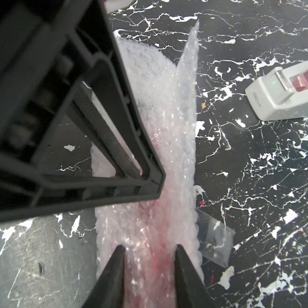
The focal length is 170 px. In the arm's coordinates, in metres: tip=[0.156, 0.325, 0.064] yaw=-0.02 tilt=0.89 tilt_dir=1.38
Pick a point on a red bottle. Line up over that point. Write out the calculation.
Red bottle: pixel (157, 266)
Going straight down, the gripper lands at: (150, 253)
Error right in the image ≈ 0.004 m
Error up in the image ≈ -0.006 m
Image right, in the arm's axes = (cos(yaw), sin(yaw)) = (cos(-0.02), sin(-0.02)) = (1.000, -0.020)
Image up, in the arm's axes = (-sin(yaw), cos(yaw)) = (0.020, 1.000)
Move = error right × image right + error up × image up = 0.004 × (1.000, -0.020) + (-0.006) × (0.020, 1.000) = (0.004, -0.006) m
New position = tip + move = (0.156, 0.325) + (0.004, -0.006) = (0.160, 0.319) m
Distance to move = √(0.004² + (-0.006)²) = 0.007 m
Lined up before the move (within 0.02 m)? 0.007 < 0.02, so yes
